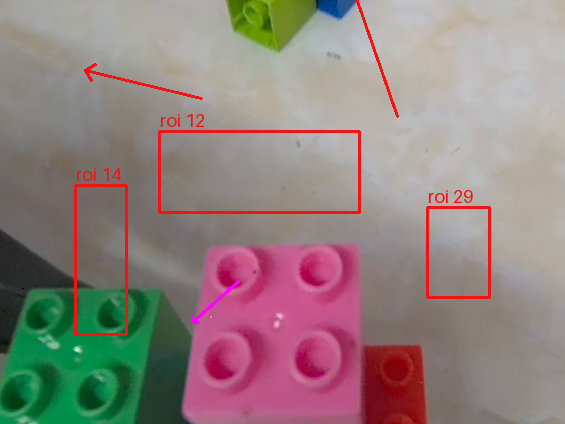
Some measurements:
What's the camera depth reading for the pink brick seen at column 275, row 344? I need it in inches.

4.4 inches

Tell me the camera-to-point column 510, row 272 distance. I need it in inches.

9.2 inches

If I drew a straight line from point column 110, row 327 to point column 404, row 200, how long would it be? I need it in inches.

6.0 inches

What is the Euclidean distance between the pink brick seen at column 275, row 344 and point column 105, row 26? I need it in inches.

11.1 inches

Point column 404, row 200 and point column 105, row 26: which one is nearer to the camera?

Point column 404, row 200

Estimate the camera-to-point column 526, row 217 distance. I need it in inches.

9.6 inches

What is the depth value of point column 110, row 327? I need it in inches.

5.5 inches

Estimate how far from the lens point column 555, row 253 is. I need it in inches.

9.2 inches

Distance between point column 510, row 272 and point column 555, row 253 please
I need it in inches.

0.9 inches

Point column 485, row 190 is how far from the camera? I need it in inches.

10.0 inches

